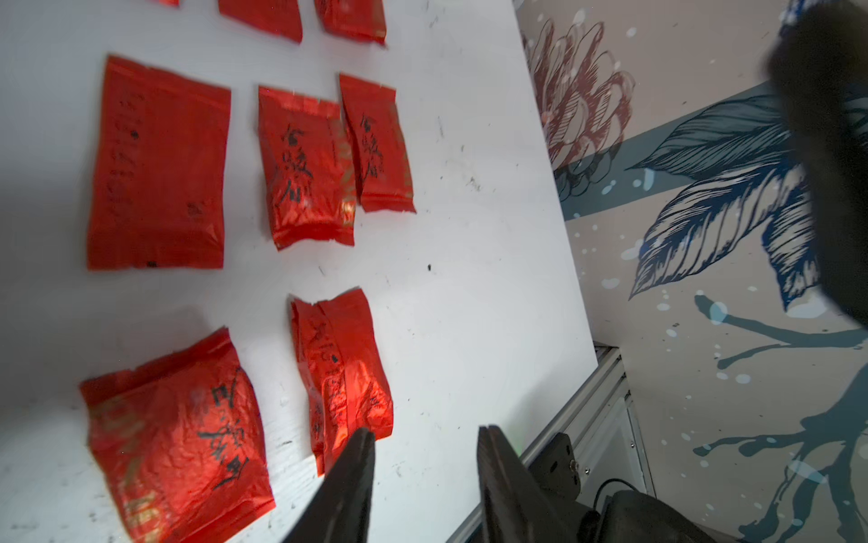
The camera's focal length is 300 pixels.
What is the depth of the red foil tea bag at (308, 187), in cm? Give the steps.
True size ≈ 9.7 cm
Opposite edges: (301, 95), (313, 239)
Apparent size = sqrt((313 - 301)^2 + (239 - 95)^2) = 144 px
Distance from the camera = focal length * true size / apparent size = 300 * 9.7 / 144 = 20.2 cm
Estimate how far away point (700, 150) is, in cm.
39.7
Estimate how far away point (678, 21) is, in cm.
38.6
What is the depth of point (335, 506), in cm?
6.4
